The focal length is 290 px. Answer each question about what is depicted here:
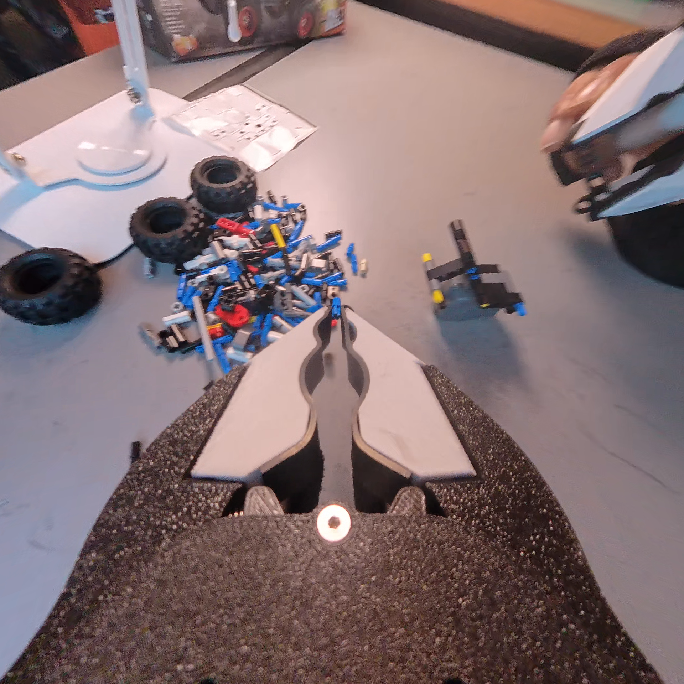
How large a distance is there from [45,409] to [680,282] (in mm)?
500

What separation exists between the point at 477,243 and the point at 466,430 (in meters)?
0.25

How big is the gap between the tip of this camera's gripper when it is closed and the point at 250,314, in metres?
0.09

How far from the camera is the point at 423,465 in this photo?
6.6 cm

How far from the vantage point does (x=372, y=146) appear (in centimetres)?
32.5

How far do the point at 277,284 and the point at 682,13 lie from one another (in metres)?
0.77

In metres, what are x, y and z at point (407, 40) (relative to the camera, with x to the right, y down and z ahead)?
(0.105, -0.480, 0.458)

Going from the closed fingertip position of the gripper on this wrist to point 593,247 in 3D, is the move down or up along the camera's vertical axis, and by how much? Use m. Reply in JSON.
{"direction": "up", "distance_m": 0.078}

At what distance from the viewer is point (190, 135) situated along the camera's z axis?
29.8 cm

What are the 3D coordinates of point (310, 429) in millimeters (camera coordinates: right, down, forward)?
(-8, 23, 75)

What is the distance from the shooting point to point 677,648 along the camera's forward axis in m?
0.15

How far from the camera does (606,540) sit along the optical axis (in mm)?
167

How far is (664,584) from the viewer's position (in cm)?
16.0

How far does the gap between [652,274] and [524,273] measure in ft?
0.39

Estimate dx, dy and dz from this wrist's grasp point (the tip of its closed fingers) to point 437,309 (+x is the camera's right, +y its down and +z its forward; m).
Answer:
(0.075, -0.012, 0.075)

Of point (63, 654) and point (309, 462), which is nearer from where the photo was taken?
point (63, 654)

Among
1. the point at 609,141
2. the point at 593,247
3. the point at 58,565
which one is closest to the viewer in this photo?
the point at 58,565

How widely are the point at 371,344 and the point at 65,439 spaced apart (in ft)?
0.63

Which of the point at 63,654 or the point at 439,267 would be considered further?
the point at 439,267

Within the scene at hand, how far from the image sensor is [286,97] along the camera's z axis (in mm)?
354

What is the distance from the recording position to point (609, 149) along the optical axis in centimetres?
19.6

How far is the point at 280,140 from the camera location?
0.31 m

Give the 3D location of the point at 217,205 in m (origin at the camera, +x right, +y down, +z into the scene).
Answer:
(-0.106, -0.115, 0.243)

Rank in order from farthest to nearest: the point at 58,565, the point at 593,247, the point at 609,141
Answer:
the point at 593,247 → the point at 609,141 → the point at 58,565

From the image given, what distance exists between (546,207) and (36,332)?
0.46 m

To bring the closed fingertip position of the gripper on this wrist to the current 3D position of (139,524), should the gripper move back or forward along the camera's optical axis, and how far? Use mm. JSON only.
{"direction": "back", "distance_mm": 97}

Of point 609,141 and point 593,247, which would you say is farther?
point 593,247
